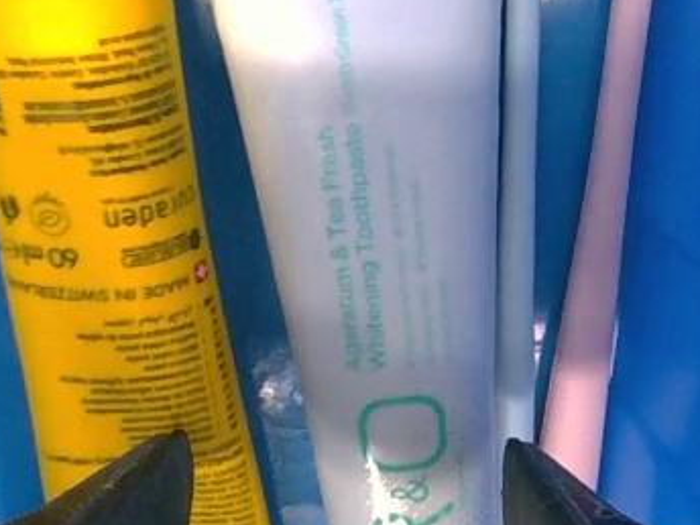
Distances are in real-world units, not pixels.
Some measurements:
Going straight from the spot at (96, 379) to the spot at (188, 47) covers 55 mm.
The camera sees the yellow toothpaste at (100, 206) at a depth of 129 mm.
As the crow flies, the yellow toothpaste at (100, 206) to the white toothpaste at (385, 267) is 44 mm.
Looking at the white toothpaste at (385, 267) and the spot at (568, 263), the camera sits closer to the white toothpaste at (385, 267).
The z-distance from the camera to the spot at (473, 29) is 134 mm.
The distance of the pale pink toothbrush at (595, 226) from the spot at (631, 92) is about 24 mm.
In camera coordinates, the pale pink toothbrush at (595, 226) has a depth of 159 mm.
